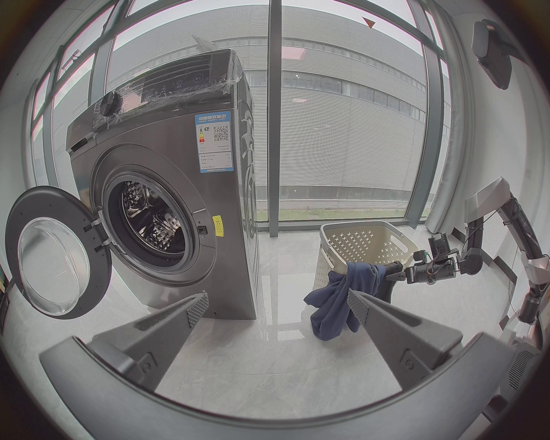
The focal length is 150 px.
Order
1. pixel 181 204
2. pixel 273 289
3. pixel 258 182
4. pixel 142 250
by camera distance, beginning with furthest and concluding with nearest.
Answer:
pixel 258 182 > pixel 273 289 > pixel 142 250 > pixel 181 204

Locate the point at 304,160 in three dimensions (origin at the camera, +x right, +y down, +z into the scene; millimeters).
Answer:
(217, -422, 1008)

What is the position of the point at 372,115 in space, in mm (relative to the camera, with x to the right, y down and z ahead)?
(721, -769, 829)

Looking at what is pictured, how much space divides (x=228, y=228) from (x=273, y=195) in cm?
66.8

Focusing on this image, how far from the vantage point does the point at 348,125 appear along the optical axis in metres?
0.88

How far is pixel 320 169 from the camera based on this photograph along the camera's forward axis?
104.4cm

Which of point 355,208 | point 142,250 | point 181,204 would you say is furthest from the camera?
point 355,208

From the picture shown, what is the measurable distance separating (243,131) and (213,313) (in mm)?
642

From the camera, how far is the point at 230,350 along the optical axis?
0.44 metres

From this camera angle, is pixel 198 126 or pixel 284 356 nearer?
pixel 198 126

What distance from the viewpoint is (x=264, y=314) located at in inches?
23.14

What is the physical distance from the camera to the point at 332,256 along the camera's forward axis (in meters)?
0.45

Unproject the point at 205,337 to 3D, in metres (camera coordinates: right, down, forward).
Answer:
(-0.279, 0.479, 0.474)

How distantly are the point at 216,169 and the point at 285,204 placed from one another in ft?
3.04

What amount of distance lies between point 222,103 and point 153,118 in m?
0.15

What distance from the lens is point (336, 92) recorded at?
762 millimetres

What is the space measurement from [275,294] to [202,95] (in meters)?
0.77

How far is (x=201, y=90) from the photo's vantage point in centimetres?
18.6

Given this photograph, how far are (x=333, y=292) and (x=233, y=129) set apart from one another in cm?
51.5

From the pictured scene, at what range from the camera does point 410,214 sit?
48.69 inches

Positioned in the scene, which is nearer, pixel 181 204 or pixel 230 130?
pixel 230 130

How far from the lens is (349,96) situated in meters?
0.77

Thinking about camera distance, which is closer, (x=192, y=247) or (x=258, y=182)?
(x=192, y=247)
